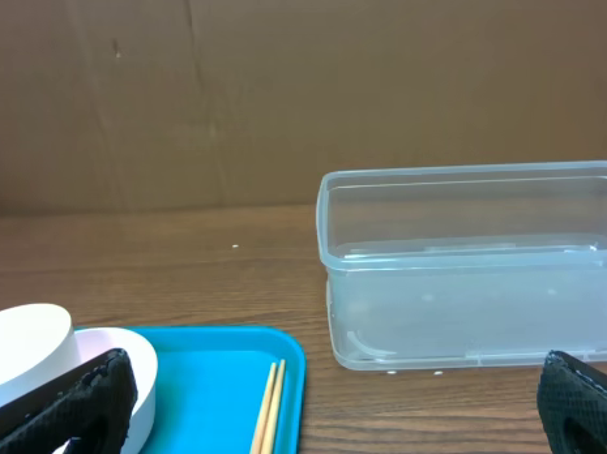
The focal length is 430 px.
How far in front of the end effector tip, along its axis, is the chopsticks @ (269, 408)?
The chopsticks @ (269, 408): 5.7 inches.
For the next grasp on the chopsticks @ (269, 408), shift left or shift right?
From what I can see, left.
